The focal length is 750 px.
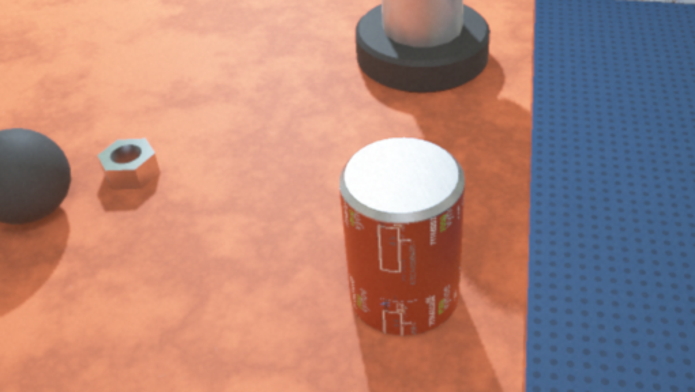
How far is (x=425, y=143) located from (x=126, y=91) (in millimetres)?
366

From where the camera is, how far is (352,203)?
428 millimetres

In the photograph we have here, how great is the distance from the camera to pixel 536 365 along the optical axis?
1.356 meters

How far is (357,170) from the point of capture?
0.445 m

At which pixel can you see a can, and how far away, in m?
[402, 234], 0.422 m

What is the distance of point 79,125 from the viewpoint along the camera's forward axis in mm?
683

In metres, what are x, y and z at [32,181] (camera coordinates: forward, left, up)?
(0.552, 0.218, 0.010)

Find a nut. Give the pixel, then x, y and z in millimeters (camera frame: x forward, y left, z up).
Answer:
(131, 172), at (603, 165, 19)

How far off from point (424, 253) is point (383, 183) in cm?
4.7

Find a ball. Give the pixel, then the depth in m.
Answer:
(17, 176), 0.548 m

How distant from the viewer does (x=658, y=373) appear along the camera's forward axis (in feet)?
4.330

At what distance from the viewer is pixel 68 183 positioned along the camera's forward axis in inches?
22.94

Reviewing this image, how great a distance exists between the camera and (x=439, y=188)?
42.8 centimetres

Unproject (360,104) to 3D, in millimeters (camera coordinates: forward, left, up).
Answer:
(682, -12, 83)

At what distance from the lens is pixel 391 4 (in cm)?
67.0
